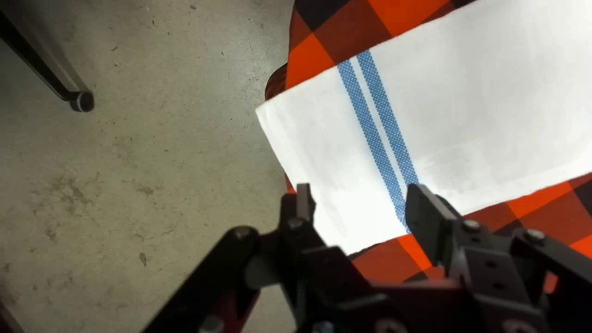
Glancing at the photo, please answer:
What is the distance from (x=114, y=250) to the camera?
1.218 metres

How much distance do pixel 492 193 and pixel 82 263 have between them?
140.9cm

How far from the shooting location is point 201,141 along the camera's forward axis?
1.049 m

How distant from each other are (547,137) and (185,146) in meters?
0.973

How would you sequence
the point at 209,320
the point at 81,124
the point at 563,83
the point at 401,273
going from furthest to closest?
the point at 81,124
the point at 401,273
the point at 563,83
the point at 209,320

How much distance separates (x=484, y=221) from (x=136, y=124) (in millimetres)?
1033

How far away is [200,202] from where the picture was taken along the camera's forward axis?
1.117 meters

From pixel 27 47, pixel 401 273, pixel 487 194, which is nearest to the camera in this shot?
pixel 487 194

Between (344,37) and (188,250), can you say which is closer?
(344,37)

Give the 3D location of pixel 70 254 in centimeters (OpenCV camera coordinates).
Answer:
(-82.4, 32.2, 124.7)

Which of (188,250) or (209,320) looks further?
(188,250)

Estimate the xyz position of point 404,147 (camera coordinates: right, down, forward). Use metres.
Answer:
(0.082, -0.015, 0.256)

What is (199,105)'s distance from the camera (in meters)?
1.013

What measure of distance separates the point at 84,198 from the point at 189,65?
606 mm

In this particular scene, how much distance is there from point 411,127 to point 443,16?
0.077m

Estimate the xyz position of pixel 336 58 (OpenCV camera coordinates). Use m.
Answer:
(0.030, -0.078, 0.246)

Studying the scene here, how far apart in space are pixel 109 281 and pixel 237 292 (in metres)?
1.411

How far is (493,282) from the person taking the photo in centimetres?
8.9

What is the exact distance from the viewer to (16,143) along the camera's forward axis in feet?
3.698

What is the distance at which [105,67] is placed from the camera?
3.310ft

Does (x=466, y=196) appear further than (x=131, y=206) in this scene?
No

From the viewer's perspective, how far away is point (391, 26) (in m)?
0.234

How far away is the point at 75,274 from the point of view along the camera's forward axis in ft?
4.190
